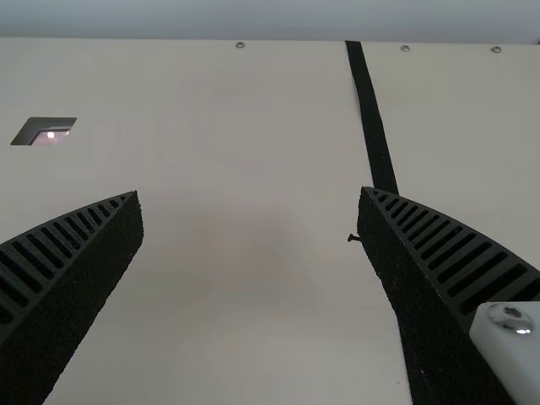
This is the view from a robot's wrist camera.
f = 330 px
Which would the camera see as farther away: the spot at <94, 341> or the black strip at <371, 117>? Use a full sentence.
Of the spot at <94, 341> and the black strip at <371, 117>, the more distant from the viewpoint is the black strip at <371, 117>.

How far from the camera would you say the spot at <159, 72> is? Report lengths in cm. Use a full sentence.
Measured from the camera, the spot at <159, 72> is 48cm away.

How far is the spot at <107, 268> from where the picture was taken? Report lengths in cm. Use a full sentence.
The spot at <107, 268> has a depth from the camera of 9cm.

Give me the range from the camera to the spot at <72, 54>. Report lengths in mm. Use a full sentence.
In this image, the depth of the spot at <72, 54> is roughly 510mm.

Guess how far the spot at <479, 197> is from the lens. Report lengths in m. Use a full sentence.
The camera sees the spot at <479, 197> at a depth of 0.34m.

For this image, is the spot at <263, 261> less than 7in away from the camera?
no

